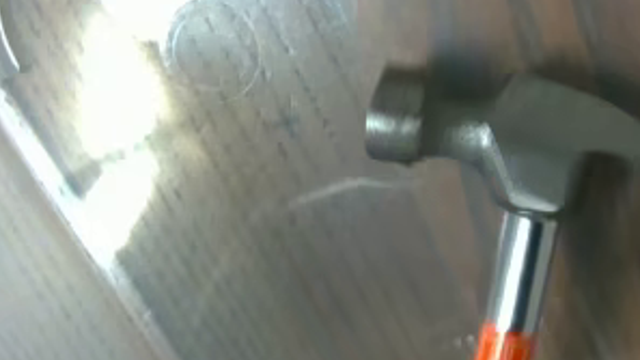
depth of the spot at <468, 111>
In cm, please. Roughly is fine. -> 12 centimetres.
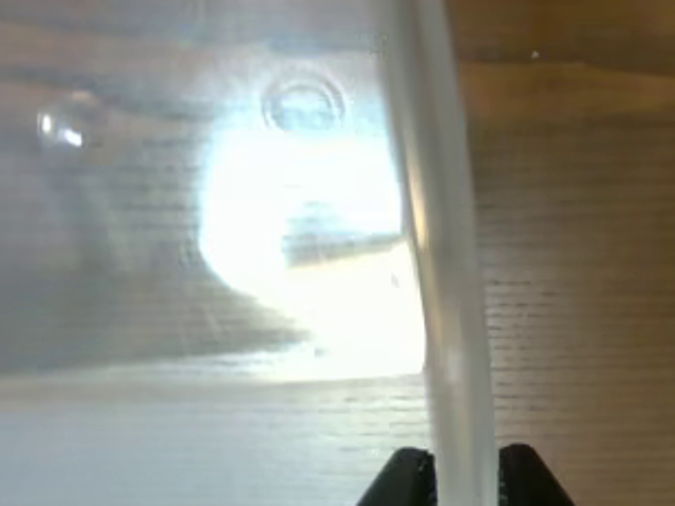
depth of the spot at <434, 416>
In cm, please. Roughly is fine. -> 23 centimetres.
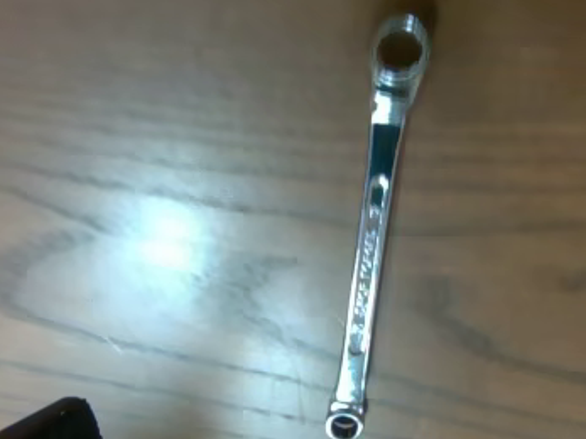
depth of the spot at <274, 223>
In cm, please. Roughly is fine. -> 20 centimetres.
